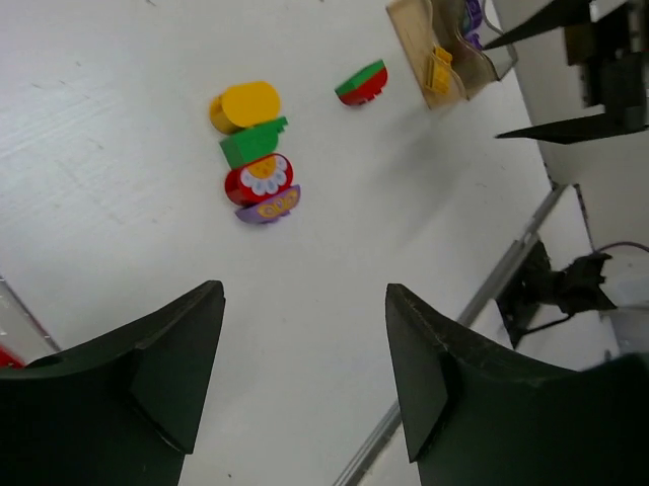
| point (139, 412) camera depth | 0.082 m. |
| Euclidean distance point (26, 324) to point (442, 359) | 0.327 m. |
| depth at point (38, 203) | 0.301 m. |
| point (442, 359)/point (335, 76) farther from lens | Point (335, 76). |
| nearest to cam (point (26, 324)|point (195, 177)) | Point (26, 324). |
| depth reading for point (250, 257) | 0.408 m. |
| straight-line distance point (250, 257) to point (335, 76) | 0.244 m. |
